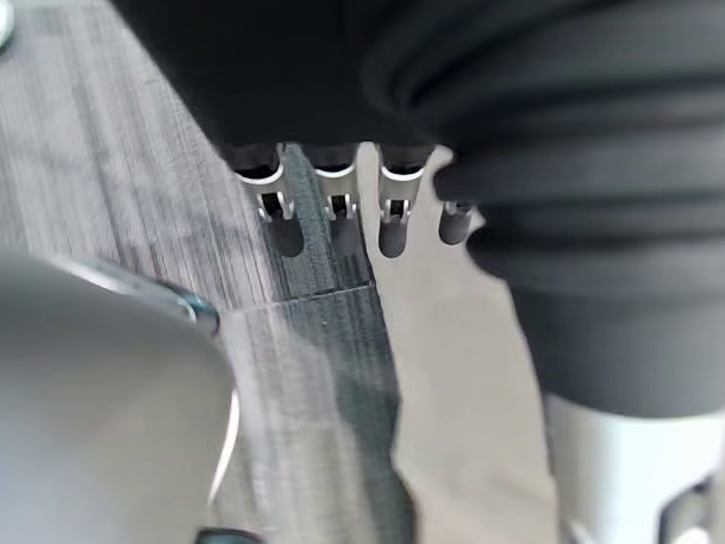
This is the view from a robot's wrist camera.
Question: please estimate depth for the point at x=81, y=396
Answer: About 17 cm.

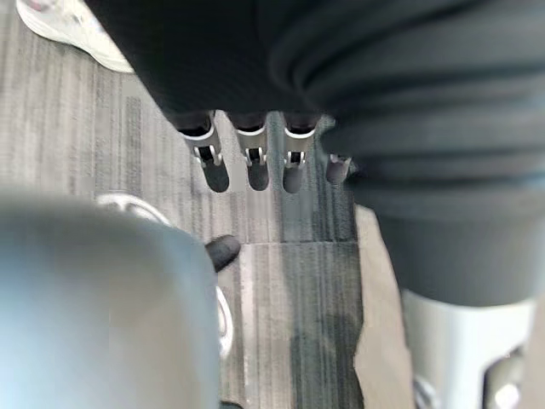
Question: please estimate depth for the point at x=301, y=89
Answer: About 7 cm.

